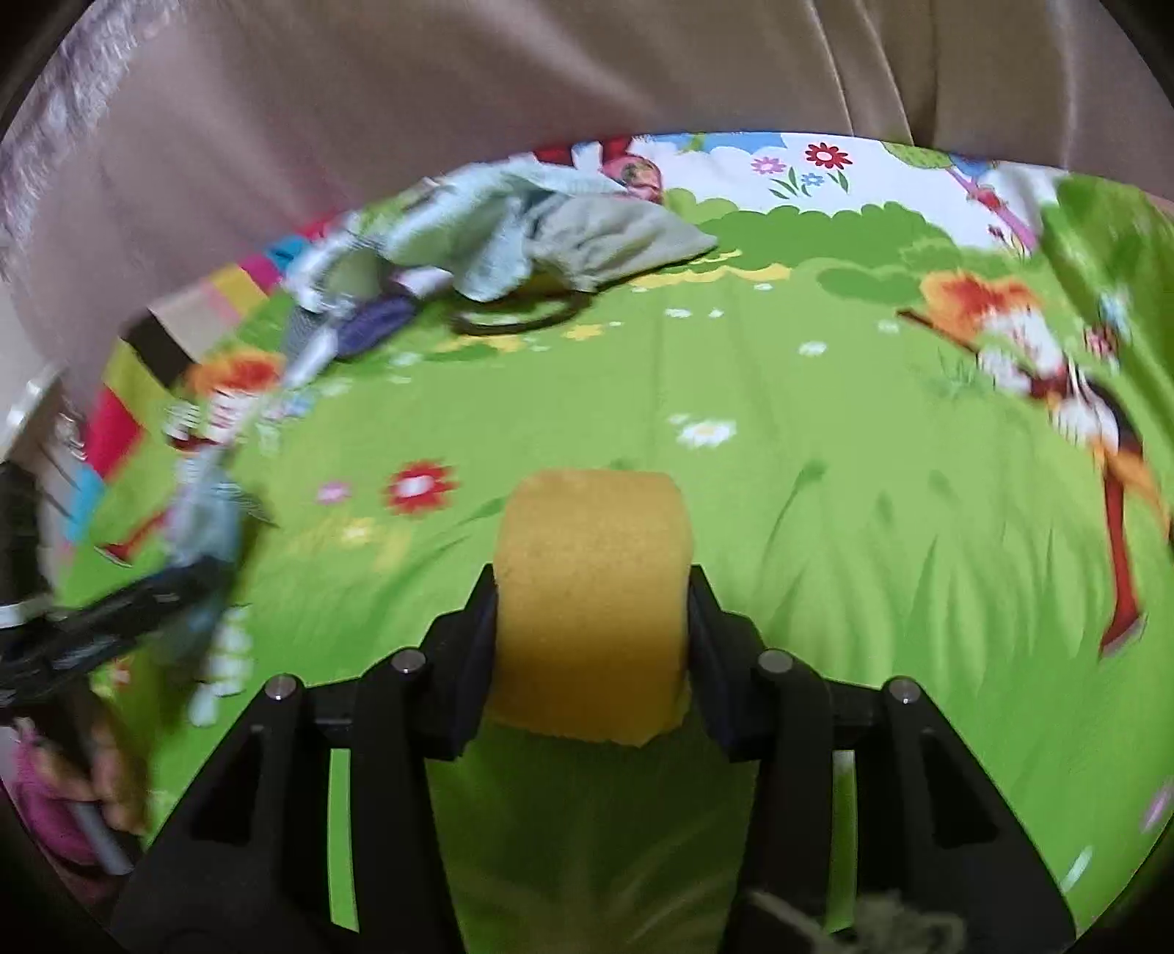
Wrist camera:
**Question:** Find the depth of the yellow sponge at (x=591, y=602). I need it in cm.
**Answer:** Approx. 9.3 centimetres

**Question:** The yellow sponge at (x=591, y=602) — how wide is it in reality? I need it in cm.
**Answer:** Approx. 4.2 centimetres

